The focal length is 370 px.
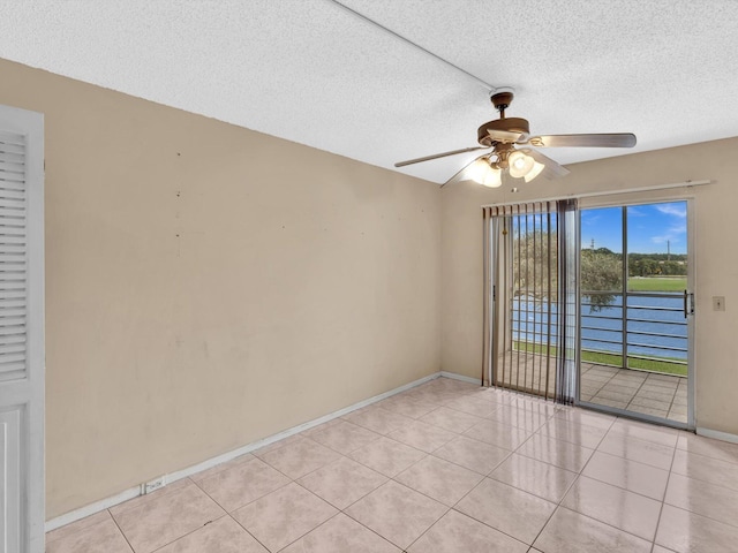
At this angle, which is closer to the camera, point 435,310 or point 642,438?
point 642,438

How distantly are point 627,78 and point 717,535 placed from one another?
2.50m

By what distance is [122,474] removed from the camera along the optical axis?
2.22m

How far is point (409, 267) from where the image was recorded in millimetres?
4273

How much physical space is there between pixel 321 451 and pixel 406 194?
2787 mm

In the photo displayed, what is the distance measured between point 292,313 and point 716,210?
3.59m

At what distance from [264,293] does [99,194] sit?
1.23 m

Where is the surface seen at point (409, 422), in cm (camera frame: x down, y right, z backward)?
(134, 38, -338)

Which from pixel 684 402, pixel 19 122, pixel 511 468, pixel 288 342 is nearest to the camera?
pixel 19 122

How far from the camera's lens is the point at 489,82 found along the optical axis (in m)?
2.09

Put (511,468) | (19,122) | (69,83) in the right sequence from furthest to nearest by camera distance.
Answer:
(511,468) → (69,83) → (19,122)

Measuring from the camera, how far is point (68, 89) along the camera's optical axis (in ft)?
6.67

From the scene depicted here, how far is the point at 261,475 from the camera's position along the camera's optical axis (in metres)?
2.52

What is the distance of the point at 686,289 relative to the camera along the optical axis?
3.18 metres

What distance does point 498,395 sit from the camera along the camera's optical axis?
4.04 meters

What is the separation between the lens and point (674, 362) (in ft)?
16.1

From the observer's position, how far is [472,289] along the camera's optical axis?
444 cm

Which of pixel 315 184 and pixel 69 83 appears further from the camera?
pixel 315 184

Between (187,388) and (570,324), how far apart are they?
3493 mm

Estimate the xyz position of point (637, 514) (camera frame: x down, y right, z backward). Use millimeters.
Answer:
(1361, 1532, -2107)

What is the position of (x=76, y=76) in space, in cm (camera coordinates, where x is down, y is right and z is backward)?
(-110, -161, -203)

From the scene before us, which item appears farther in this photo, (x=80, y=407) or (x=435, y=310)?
(x=435, y=310)

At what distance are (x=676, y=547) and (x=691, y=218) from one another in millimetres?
2542
